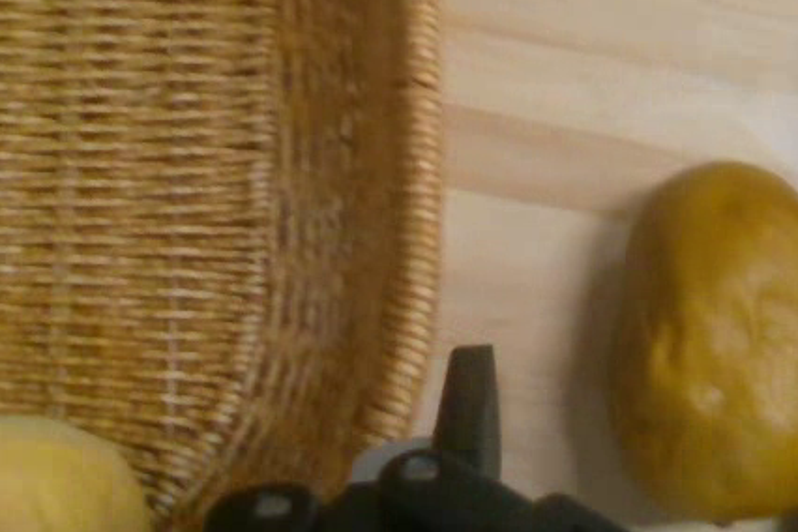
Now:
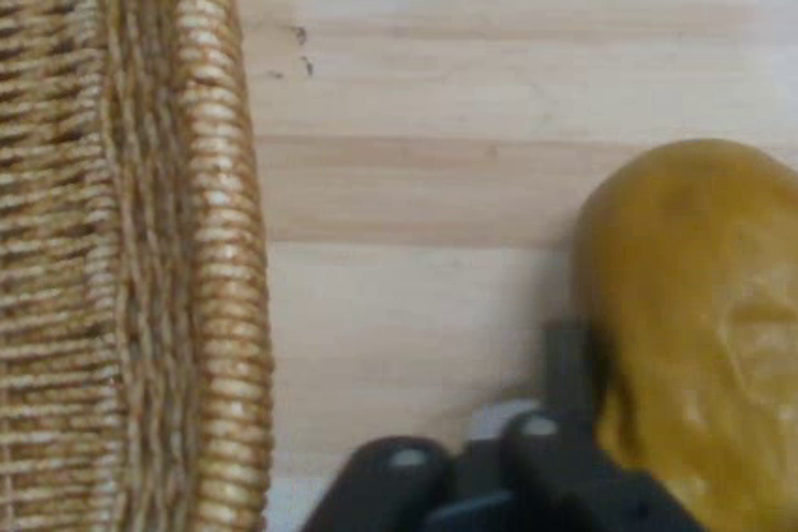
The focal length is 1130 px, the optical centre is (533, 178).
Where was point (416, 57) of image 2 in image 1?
[511, 54]
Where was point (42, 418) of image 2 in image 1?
[204, 281]
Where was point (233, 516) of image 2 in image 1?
[416, 372]
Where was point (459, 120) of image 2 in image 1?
[537, 109]
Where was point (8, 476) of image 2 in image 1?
[173, 320]
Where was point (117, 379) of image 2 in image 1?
[264, 261]
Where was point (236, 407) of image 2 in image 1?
[422, 301]
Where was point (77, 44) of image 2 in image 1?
[256, 1]
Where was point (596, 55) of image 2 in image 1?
[645, 76]
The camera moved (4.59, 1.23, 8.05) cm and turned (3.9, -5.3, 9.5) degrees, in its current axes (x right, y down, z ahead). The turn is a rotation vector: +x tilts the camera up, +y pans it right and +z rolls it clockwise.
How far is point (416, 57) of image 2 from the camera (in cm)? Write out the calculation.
Match in image 1: (511, 54)
Lens distortion: small
With the camera's turn undone = (511, 54) rotated by (-3.9, 5.3, -9.5) degrees = (601, 128)
Shift in x = 601 - 416 = 185 px
Pixels from centre = 601 - 533 = 68 px
Depth = (focal length * move right - pixels from centre * move ahead) / shift = (1130 * 4.59 - 68 * 8.05) / 185 = (5186.7 - 547.4) / 185 = 4639.3 / 185 = 25.1 cm
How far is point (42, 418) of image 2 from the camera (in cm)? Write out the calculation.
Match in image 1: (204, 281)
Lens distortion: small
With the camera's turn undone = (204, 281) rotated by (-3.9, 5.3, -9.5) degrees = (339, 400)
Shift in x = 339 - 42 = 297 px
Pixels from centre = 339 - 533 = -194 px
Depth = (focal length * move right - pixels from centre * move ahead) / shift = (1130 * 4.59 - (-194) * 8.05) / 297 = (5186.7 - (-1561.7)) / 297 = 6748.4 / 297 = 22.7 cm
